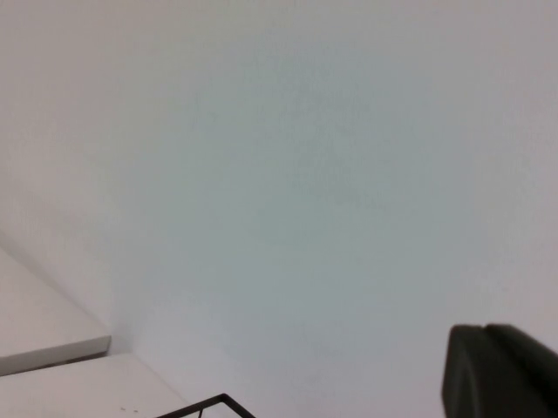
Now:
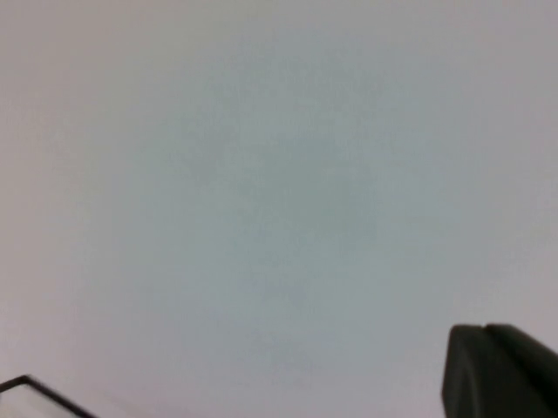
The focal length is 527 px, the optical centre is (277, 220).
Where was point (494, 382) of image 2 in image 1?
on the gripper
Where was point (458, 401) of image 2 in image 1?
on the gripper
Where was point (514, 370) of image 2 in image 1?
on the gripper
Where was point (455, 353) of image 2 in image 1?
on the gripper
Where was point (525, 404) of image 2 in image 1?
on the gripper
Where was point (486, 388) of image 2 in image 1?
on the gripper
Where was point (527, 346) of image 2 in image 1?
on the gripper
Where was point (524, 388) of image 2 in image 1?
on the gripper
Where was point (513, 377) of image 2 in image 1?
on the gripper
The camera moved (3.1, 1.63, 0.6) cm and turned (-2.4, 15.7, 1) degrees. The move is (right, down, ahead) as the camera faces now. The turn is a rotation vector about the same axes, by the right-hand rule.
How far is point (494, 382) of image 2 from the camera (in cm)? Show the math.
Match in image 1: it moves with the camera, so can't triangulate
Depth by eye ≈ 8.9 cm
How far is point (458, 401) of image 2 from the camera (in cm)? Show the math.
Match in image 1: it moves with the camera, so can't triangulate
Depth by eye ≈ 10.9 cm
